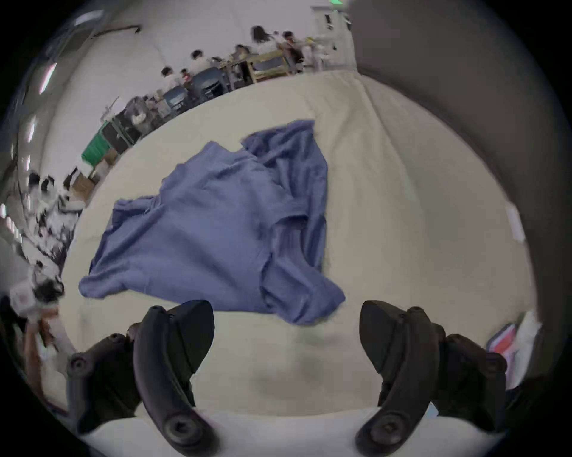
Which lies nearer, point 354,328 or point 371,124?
point 354,328

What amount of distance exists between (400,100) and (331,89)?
273 millimetres

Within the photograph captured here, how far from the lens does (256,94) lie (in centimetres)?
60.6

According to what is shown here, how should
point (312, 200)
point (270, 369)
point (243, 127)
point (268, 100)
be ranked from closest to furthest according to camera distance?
point (270, 369), point (312, 200), point (243, 127), point (268, 100)

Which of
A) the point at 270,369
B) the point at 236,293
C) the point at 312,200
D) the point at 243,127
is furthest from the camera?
the point at 243,127

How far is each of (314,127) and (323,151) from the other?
97 millimetres

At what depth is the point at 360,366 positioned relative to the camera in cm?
12.4

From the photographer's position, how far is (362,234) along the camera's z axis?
0.199 m

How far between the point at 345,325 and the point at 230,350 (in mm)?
128

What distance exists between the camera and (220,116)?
524mm

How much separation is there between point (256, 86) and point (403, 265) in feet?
3.589

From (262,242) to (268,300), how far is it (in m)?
0.069

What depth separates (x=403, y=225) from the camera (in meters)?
0.194

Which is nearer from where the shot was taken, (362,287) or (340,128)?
(362,287)

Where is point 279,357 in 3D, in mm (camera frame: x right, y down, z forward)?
(-7, 134, 143)

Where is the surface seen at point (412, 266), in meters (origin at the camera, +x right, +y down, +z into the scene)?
(0.153, 0.045, 0.166)

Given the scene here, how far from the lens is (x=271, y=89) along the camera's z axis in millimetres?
629

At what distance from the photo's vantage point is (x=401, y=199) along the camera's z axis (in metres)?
0.214

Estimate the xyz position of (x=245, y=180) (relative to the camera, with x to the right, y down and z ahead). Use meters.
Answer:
(-0.062, -0.074, 0.248)

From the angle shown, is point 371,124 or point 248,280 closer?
point 248,280

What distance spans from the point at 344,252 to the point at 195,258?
0.639 ft

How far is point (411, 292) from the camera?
0.498ft

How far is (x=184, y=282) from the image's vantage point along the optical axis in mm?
194
